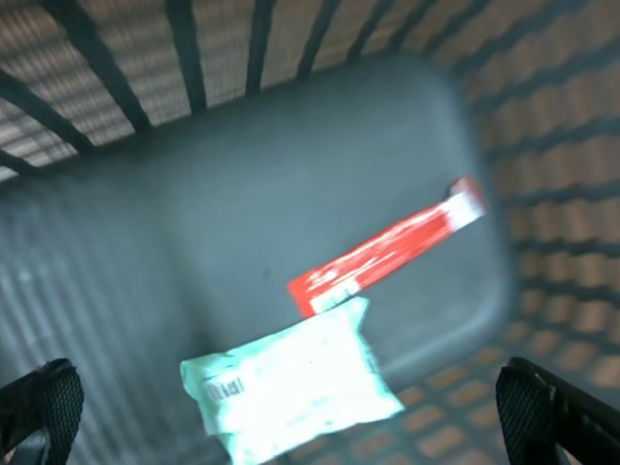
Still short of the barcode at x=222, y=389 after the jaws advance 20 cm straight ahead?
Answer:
no
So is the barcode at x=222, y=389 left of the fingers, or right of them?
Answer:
Should be left.
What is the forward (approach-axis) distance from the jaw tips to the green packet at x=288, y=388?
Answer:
That'd be 14.9 cm.
